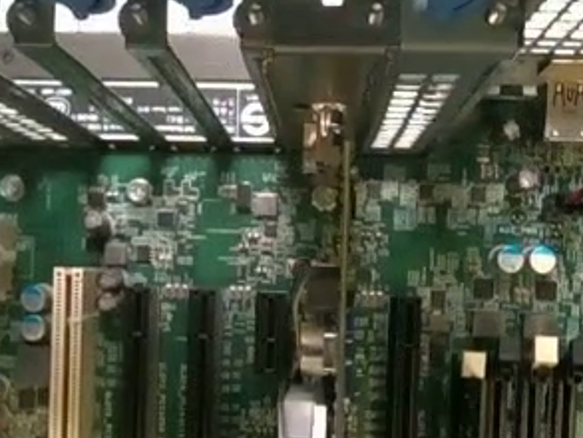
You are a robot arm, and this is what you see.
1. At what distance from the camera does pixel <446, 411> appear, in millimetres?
240
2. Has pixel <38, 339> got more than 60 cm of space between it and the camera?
No
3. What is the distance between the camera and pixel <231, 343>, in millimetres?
245
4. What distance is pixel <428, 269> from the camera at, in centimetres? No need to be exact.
24
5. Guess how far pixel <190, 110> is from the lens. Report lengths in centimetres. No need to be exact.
20
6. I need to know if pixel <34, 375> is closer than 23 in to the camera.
Yes
